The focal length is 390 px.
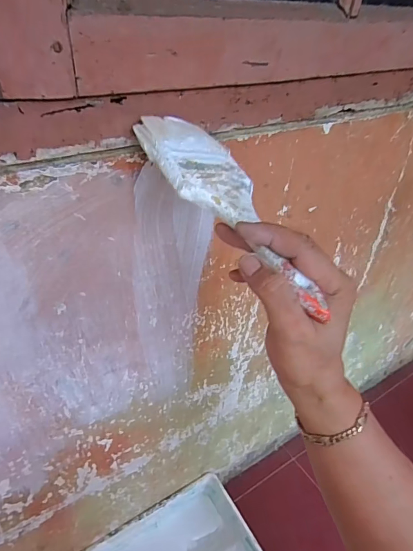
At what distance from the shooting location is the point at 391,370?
1050mm

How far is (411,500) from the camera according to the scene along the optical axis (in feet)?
0.882

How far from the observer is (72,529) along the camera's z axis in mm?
600

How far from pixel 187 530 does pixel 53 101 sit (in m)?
0.769

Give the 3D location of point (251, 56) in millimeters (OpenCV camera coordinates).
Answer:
(40, -193, 344)

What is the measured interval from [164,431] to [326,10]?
57.3 centimetres

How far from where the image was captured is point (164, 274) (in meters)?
0.434

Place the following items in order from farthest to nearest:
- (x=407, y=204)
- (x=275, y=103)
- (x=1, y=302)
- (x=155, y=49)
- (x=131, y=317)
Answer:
1. (x=407, y=204)
2. (x=131, y=317)
3. (x=275, y=103)
4. (x=1, y=302)
5. (x=155, y=49)

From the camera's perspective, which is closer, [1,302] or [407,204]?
[1,302]

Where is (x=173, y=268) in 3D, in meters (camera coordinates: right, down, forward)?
(-0.038, -0.007, 0.438)

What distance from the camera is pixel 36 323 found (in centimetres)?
37.7

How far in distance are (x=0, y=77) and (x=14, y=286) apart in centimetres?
16.8

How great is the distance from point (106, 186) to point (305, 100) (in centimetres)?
23.0

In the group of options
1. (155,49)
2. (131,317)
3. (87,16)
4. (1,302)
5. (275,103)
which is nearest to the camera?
(87,16)

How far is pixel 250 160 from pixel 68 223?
0.197m

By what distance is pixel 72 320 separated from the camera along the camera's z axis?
1.304 ft

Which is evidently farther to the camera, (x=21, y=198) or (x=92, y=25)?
(x=21, y=198)

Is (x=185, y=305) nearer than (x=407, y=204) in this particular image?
Yes

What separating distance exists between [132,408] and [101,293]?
20.7cm

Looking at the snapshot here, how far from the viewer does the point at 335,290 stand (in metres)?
0.260

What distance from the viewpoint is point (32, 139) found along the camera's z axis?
0.945 ft

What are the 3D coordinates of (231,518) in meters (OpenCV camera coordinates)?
(0.046, 0.446, 0.716)

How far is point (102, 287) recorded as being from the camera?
0.396 metres
